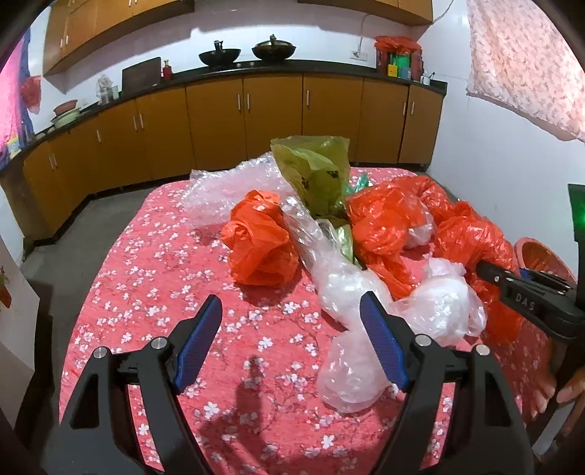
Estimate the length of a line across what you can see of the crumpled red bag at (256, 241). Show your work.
Real size ≈ 5.1 cm
Opposite edges: (230, 250), (288, 231)
Apparent size = √((288 − 230)² + (250 − 231)²) = 61 px
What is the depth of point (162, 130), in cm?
121.8
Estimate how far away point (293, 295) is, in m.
0.195
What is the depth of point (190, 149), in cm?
135.6
